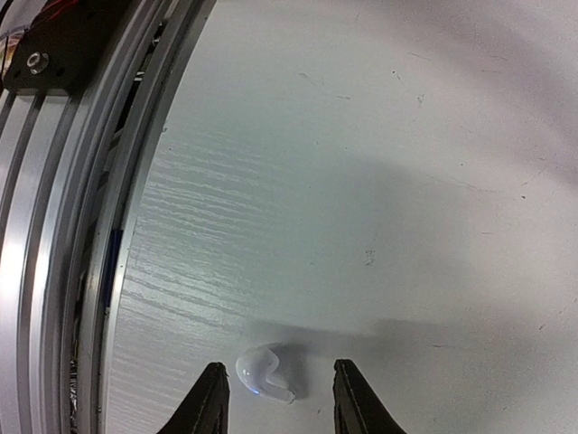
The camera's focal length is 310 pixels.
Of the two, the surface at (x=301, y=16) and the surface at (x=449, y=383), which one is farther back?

surface at (x=301, y=16)

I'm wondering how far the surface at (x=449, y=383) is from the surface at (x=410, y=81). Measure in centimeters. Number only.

16.1

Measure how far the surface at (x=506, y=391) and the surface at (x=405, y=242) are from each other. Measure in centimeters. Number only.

11.4

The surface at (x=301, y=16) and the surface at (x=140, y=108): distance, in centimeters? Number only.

10.3

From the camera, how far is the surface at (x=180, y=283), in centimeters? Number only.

13.3

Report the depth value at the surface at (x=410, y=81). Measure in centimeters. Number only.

14.8

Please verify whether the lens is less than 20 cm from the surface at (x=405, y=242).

yes

